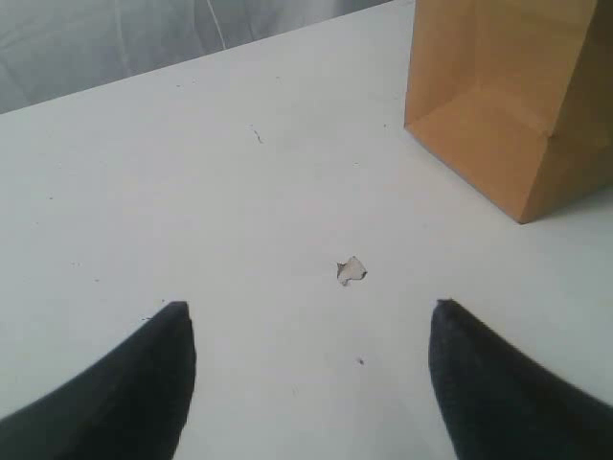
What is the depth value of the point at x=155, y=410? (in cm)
9cm
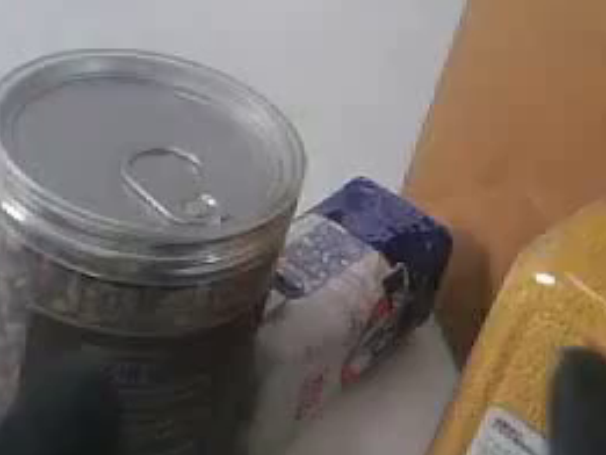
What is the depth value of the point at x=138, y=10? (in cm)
57cm
